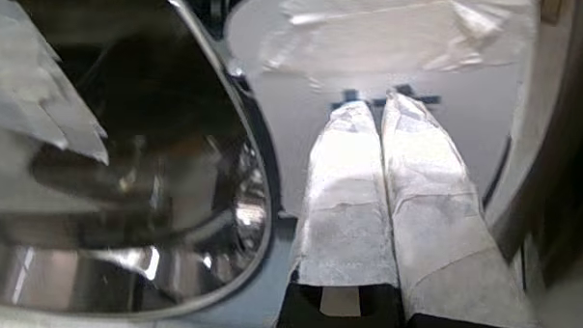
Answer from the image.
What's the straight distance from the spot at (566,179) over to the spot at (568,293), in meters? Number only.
0.137
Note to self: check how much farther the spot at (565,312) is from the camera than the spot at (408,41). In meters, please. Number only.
0.436
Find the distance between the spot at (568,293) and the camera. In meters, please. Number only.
0.521
